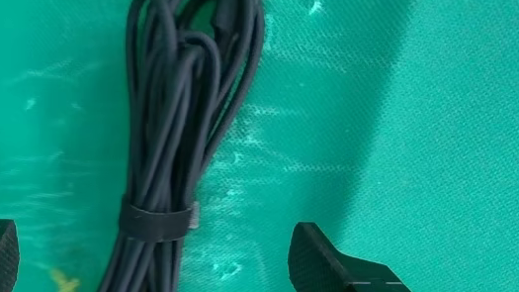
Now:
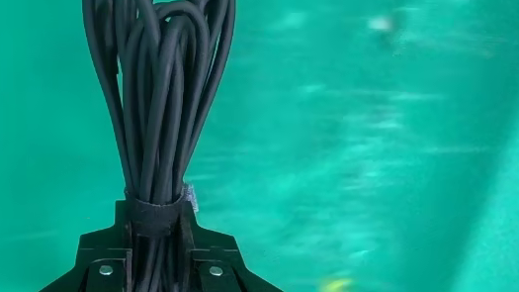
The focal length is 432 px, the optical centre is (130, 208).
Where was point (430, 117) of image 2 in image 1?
[291, 134]
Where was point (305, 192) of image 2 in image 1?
hidden
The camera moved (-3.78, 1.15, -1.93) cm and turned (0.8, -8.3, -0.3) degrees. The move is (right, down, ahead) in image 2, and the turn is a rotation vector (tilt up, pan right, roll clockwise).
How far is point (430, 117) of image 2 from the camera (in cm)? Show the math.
In image 1: (291, 134)
Lens distortion: small
Corrected for the turn = (291, 134) rotated by (-0.8, 8.3, 0.3) degrees = (367, 136)
Disparity in x = 367 − 430 = -63 px
Pixels from centre = 367 − 130 = 237 px
Depth = (focal length × move right − pixels from centre × move ahead) ÷ disparity = (432 × (-3.78) − 237 × (-1.93)) ÷ (-63) = (-1632.96 − (-457.41)) ÷ (-63) = -1175.55 ÷ (-63) = 18.7 cm
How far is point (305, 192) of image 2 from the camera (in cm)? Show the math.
In image 1: hidden, so can't triangulate
Depth by eye ≈ 20.0 cm
